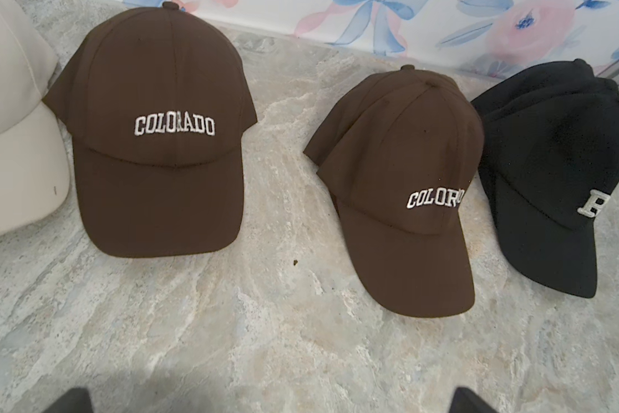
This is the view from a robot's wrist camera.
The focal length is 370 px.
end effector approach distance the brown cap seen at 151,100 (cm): 26.1
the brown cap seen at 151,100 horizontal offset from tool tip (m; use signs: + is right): -0.105
